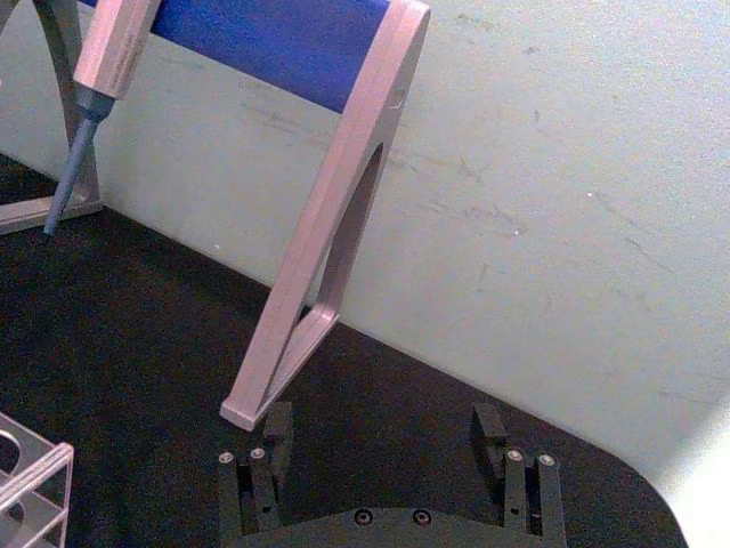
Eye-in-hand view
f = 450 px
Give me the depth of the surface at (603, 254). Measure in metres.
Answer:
0.369 metres.
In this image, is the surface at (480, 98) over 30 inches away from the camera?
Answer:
No.
